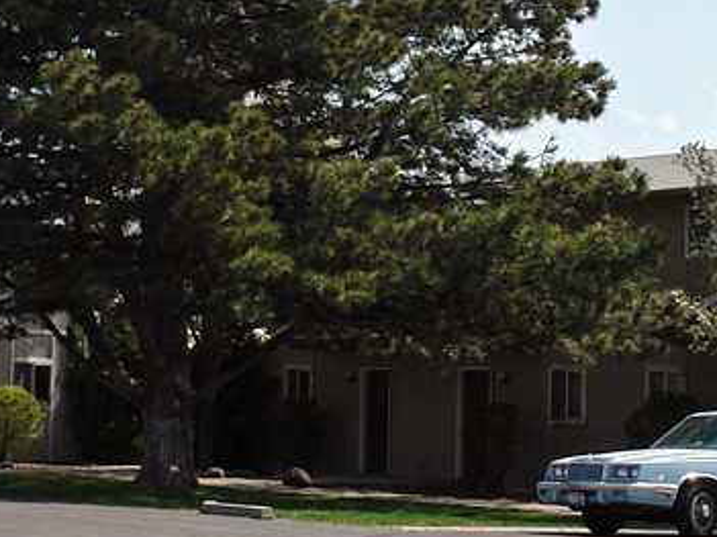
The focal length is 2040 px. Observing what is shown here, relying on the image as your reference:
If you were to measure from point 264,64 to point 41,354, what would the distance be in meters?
18.4

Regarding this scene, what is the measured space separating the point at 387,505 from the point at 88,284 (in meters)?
5.37

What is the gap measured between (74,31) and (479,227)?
6.09 meters

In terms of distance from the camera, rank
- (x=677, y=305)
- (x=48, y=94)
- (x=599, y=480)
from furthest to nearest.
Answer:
(x=677, y=305) > (x=48, y=94) > (x=599, y=480)

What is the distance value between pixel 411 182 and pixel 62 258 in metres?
5.35

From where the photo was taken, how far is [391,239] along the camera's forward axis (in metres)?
27.0

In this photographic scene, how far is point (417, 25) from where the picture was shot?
2916 centimetres

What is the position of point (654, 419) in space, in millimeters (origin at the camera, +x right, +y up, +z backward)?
(4585, -2336, -31425)

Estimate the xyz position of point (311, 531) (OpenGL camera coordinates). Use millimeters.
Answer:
(-477, -2687, -20766)

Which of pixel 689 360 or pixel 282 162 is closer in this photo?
pixel 282 162

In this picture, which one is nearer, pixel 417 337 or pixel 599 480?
pixel 599 480

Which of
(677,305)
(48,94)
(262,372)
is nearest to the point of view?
(48,94)

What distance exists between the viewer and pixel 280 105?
29.1 m

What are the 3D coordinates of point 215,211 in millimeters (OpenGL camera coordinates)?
(-1781, 715, -25432)

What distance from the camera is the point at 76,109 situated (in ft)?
82.4

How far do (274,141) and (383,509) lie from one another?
17.0ft

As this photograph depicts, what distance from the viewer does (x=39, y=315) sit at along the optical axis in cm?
2973

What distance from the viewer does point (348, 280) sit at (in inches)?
1029

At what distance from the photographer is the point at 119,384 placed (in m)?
30.2

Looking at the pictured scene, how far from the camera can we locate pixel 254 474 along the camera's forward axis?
39.9 meters

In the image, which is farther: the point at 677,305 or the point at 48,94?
the point at 677,305

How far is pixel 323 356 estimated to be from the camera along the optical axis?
4010 centimetres

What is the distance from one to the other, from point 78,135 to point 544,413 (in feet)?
42.1
